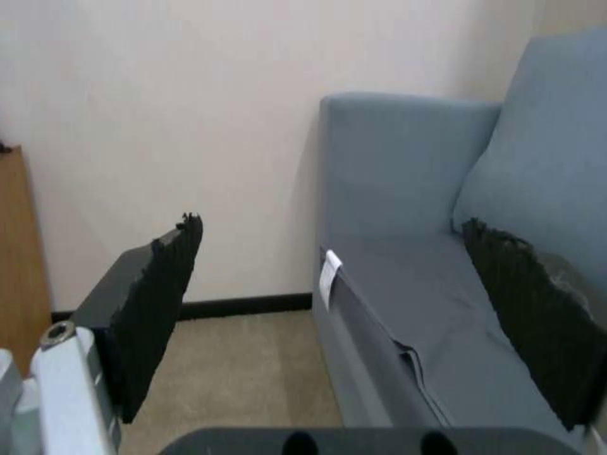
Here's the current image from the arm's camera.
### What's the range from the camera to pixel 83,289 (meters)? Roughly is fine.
0.95

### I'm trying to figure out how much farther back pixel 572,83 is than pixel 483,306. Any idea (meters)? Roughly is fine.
0.13

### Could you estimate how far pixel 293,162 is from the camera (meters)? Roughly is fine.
1.00

